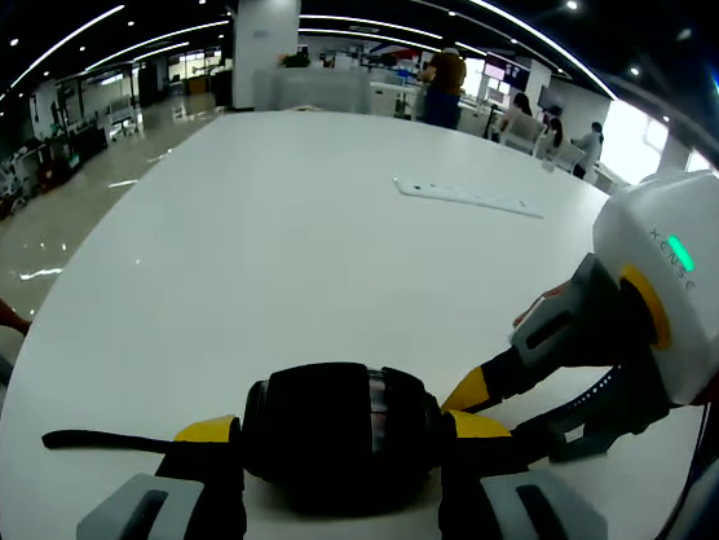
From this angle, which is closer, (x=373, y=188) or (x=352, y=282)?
(x=352, y=282)

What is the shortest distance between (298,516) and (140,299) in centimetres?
21.4

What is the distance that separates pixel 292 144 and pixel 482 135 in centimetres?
340.5

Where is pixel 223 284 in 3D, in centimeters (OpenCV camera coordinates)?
(-11.8, 1.1, 21.7)

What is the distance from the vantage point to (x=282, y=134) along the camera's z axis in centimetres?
55.5

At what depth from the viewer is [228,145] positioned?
47.7cm

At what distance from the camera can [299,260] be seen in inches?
9.86

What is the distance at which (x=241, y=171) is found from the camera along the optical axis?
0.384 meters

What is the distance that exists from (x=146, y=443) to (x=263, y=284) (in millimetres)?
160

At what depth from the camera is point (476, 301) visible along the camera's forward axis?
244 mm

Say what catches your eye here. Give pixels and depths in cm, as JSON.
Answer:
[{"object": "tape measure", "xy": [344, 438], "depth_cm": 7.0}]

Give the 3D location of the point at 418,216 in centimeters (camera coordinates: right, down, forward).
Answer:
(7.5, -6.8, 34.3)

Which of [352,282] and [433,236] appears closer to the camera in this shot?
[352,282]

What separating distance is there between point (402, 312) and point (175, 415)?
0.621 feet

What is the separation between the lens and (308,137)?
21.24 inches

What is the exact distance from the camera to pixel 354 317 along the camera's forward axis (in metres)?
0.212

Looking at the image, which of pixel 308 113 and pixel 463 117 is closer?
pixel 308 113

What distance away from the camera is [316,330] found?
0.648 ft
